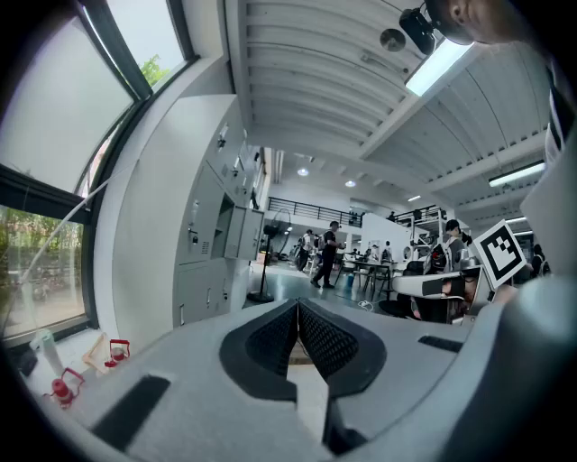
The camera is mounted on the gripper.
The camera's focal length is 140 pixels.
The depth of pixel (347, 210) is 514.6 centimeters.
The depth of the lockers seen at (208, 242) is 67.8 centimeters.
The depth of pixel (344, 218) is 504.2 centimeters.
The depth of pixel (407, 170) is 217.5 centimeters.
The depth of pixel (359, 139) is 184.7 centimeters.
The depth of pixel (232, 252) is 99.8 centimeters.
